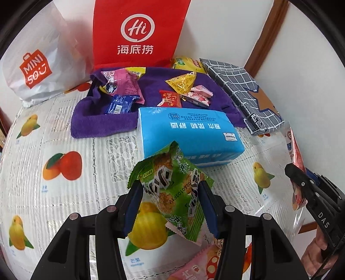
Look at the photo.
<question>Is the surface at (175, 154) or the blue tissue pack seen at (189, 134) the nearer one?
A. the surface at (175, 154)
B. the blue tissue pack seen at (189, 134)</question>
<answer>A</answer>
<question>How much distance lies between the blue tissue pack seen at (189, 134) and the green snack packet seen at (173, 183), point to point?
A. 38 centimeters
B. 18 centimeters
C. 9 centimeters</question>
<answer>C</answer>
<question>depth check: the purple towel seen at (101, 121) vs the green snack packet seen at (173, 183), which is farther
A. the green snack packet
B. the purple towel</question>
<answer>B</answer>
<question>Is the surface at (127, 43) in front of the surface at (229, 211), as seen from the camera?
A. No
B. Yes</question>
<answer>A</answer>
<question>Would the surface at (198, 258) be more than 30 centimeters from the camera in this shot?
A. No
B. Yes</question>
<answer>A</answer>
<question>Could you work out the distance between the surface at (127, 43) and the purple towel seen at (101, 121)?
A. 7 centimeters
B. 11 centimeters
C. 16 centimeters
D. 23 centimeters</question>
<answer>D</answer>
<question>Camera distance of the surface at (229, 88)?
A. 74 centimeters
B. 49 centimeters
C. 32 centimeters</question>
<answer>C</answer>
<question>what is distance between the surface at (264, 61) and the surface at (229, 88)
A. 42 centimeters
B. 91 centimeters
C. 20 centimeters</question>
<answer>A</answer>
